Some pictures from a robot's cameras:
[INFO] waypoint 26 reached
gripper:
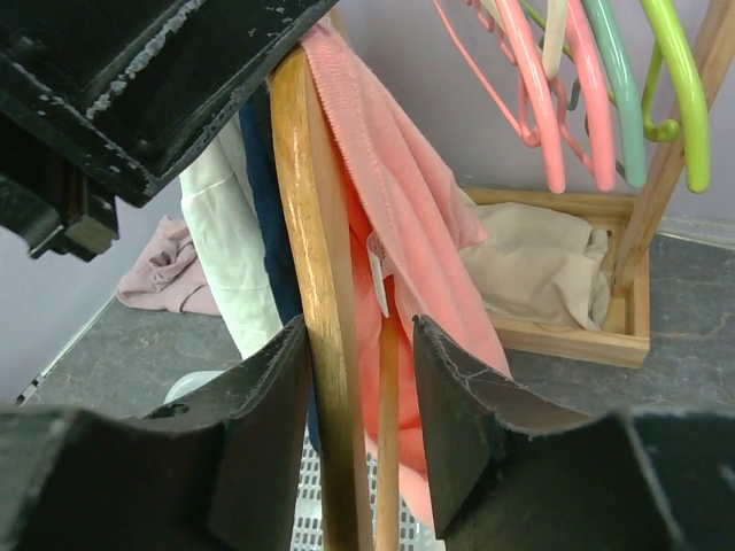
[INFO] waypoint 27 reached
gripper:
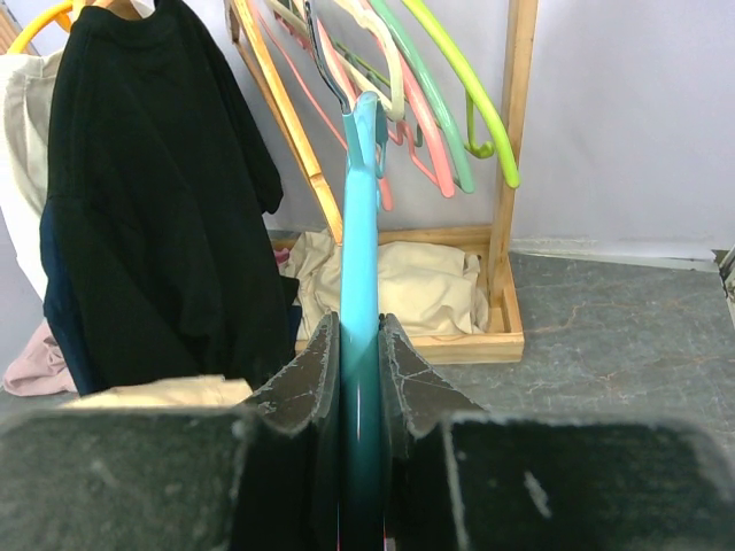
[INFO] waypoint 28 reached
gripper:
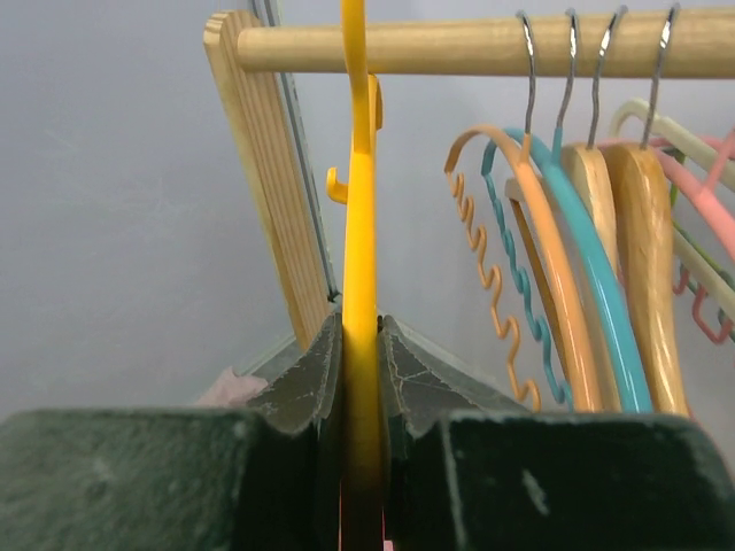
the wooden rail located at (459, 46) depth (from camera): 23.2 cm
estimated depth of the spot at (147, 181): 64.8 cm
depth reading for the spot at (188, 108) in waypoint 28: 65.3 cm
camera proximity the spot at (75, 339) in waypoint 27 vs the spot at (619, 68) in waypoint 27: the spot at (75, 339) in waypoint 27
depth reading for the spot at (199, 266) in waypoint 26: 78.6 cm
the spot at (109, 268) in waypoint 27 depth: 36.6 cm
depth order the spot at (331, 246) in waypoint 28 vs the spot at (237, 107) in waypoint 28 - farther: the spot at (331, 246) in waypoint 28
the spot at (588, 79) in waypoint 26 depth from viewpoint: 22.6 cm
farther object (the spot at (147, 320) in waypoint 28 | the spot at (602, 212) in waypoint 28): the spot at (147, 320) in waypoint 28
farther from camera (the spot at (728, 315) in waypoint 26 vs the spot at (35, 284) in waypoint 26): the spot at (35, 284) in waypoint 26
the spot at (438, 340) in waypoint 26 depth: 12.2 cm
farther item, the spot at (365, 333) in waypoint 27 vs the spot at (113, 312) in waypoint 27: the spot at (113, 312) in waypoint 27
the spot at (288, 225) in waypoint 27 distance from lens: 87.0 cm
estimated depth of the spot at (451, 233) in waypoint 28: 64.4 cm
